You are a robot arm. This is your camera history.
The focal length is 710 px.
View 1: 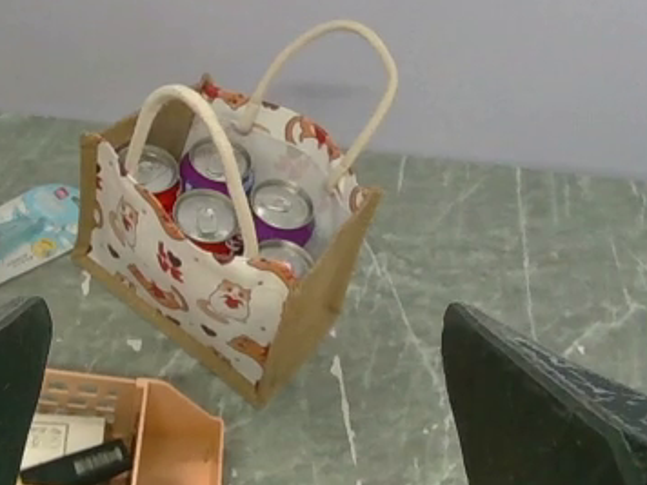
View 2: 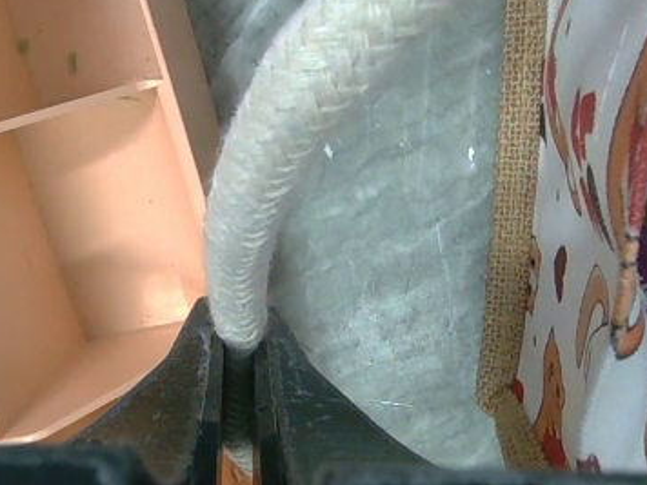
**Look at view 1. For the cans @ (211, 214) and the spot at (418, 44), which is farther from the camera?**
the spot at (418, 44)

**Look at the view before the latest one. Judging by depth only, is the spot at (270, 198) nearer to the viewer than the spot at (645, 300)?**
yes

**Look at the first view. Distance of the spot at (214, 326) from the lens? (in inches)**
21.9 inches

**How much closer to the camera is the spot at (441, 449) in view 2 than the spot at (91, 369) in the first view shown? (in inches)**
11.5 inches

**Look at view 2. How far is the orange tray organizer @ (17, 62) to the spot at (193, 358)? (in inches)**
6.6 inches

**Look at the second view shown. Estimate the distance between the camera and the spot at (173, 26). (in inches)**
8.3 inches

